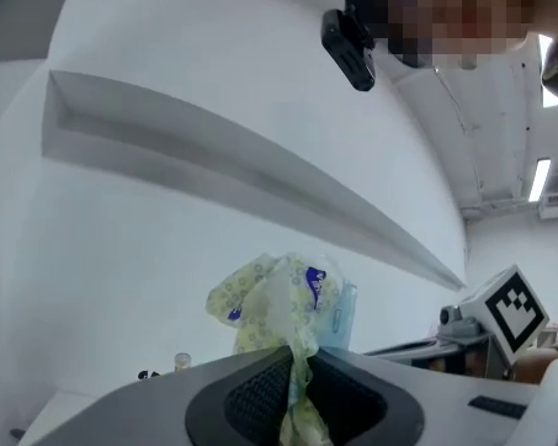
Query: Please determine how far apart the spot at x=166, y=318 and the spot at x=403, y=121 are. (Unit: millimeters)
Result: 1753 millimeters
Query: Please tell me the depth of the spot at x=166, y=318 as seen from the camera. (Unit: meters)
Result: 0.401 meters
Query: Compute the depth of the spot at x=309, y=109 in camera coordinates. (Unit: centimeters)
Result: 58.0 centimeters
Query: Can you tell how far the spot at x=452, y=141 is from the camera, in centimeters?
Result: 180.5 centimeters
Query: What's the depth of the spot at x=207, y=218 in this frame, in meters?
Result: 0.514 meters
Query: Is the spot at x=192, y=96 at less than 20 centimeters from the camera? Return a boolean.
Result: false
